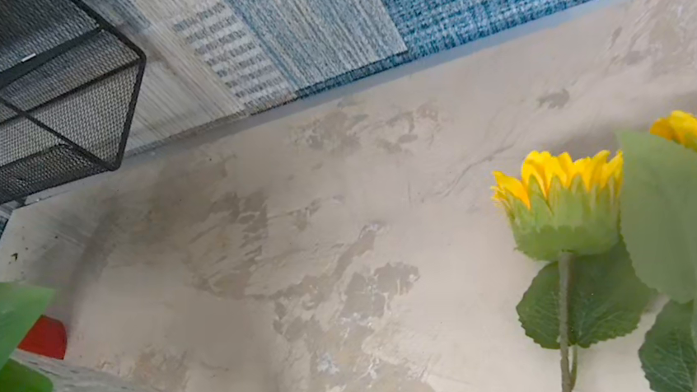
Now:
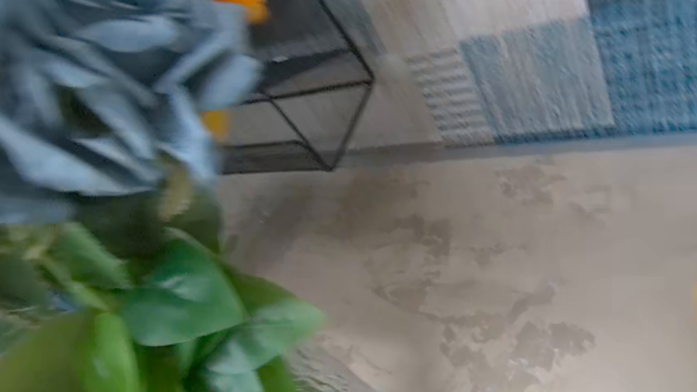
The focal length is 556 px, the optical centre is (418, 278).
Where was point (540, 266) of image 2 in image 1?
[357, 212]
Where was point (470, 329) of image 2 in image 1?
[300, 298]
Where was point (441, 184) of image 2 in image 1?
[249, 155]
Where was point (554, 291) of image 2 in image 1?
[373, 234]
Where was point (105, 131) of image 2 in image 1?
out of view
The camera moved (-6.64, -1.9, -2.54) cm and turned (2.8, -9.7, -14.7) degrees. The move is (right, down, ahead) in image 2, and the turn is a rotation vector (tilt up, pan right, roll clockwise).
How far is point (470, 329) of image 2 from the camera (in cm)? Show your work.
In image 1: (300, 298)
Lens distortion: small
With the camera's turn undone = (300, 298) rotated by (-2.8, 9.7, 14.7) degrees = (390, 306)
Parallax in x = 390 - 470 = -80 px
Pixels from centre = 390 - 418 = -28 px
Depth = (focal length * move right - pixels from centre * move ahead) / parallax = (556 * (-6.64) - (-28) * (-2.54)) / (-80) = (-3691.84 - 71.12) / (-80) = -3762.96 / (-80) = 47.0 cm
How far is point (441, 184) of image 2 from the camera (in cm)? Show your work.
In image 1: (249, 155)
Lens distortion: small, but non-square pixels can throw off triangulation
Estimated depth: about 59.5 cm
